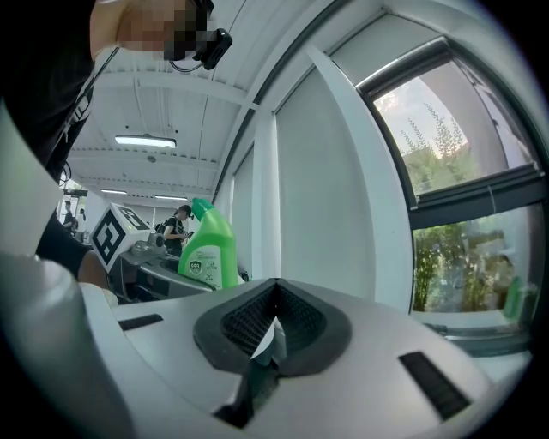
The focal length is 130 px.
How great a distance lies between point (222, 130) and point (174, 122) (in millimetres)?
802

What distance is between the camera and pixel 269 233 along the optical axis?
3.321 feet

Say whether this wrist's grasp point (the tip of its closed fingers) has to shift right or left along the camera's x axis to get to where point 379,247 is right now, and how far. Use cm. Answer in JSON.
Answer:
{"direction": "right", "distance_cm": 29.8}

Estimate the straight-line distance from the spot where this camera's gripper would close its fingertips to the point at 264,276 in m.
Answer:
0.92

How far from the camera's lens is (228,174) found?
265.5 cm

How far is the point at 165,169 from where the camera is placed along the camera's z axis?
2558 millimetres

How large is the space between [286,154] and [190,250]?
110.4 centimetres

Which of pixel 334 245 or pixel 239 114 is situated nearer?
pixel 334 245

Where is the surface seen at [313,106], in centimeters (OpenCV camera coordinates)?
(28.6, -83.9, 78.6)

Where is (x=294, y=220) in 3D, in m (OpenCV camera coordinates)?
(0.133, 0.026, 0.901)

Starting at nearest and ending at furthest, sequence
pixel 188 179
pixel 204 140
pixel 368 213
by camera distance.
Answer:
1. pixel 368 213
2. pixel 204 140
3. pixel 188 179

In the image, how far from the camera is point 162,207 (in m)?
3.75

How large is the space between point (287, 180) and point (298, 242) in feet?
1.61

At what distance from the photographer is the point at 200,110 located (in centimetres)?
136.4

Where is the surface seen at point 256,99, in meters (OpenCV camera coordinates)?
(-0.233, -1.463, 1.264)

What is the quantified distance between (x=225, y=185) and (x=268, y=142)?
1.74 m

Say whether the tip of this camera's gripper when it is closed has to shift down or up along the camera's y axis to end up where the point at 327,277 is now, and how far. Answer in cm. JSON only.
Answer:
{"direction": "down", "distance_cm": 26.7}

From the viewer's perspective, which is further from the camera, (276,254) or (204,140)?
(204,140)

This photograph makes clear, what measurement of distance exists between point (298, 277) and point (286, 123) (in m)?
1.34

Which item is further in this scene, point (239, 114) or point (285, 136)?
point (239, 114)

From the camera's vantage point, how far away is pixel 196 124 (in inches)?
62.82

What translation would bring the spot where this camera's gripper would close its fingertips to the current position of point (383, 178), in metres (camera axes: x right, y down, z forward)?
(0.319, -0.164, 0.195)

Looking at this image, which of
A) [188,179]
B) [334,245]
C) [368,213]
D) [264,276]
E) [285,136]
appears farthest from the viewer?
[188,179]

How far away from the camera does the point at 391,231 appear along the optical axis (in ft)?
0.91

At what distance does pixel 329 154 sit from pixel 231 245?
74.6 cm

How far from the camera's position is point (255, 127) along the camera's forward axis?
59.30 inches

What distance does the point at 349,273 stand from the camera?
0.52 meters
